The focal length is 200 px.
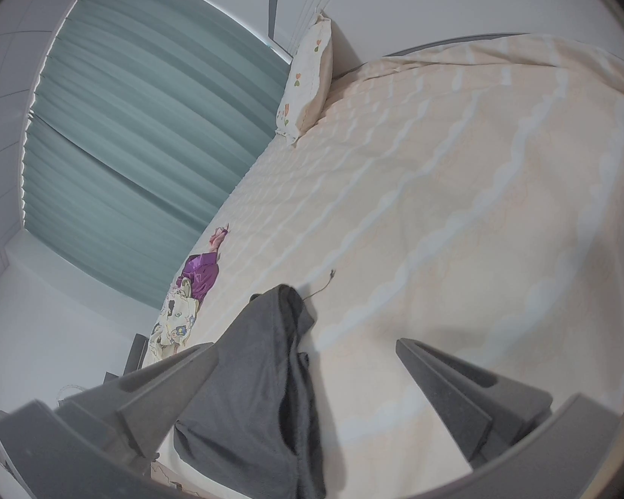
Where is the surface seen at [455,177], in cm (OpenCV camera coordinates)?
(12.6, -6.2, 14.3)

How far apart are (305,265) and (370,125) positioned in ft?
0.862

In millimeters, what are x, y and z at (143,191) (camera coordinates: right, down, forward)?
(-1534, -531, 1383)

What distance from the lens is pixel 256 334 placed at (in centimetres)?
19.4

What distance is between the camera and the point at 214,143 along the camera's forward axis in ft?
4.386

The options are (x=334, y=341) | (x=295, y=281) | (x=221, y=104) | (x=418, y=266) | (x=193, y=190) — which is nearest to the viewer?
(x=418, y=266)

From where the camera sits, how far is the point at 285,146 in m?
0.683

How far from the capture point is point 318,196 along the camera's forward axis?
12.02 inches

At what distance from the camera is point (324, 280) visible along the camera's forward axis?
8.09 inches

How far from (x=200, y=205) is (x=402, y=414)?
6.375 feet

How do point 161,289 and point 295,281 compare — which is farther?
point 161,289

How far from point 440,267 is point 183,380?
159mm

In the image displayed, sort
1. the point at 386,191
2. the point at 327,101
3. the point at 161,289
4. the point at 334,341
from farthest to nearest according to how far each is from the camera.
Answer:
the point at 161,289
the point at 327,101
the point at 386,191
the point at 334,341

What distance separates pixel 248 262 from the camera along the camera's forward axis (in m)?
0.384

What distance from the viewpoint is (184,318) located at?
504 mm

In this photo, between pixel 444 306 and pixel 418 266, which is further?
pixel 418 266

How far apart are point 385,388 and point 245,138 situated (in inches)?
67.19

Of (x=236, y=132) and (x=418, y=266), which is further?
(x=236, y=132)

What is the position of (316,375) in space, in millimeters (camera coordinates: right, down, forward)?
(5, 108, 151)

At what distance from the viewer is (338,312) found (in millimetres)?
172

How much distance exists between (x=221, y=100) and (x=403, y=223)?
5.434 ft

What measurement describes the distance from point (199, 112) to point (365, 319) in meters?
1.742

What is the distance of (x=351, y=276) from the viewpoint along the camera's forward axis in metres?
0.182
